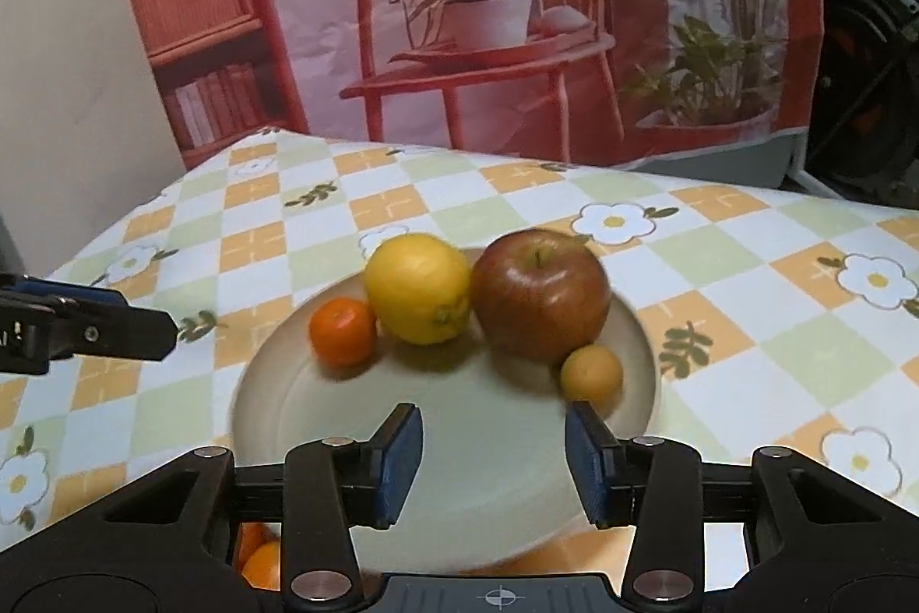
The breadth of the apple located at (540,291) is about 0.064m.
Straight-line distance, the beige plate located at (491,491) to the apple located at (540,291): 0.087m.
